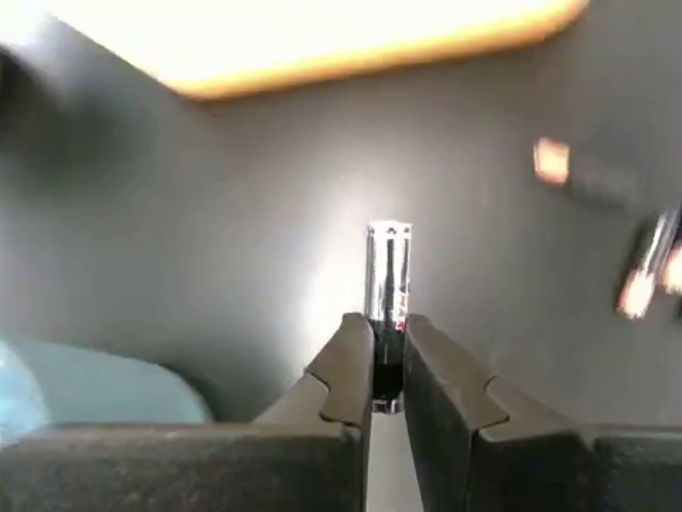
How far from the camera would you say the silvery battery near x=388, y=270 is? About 10.0 centimetres
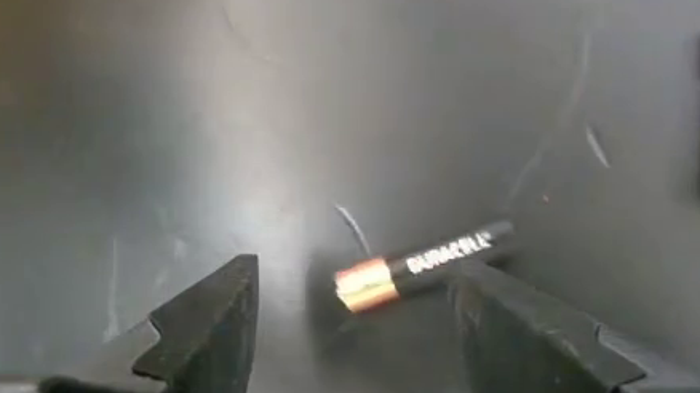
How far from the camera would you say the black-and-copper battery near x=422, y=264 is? About 13.8 centimetres
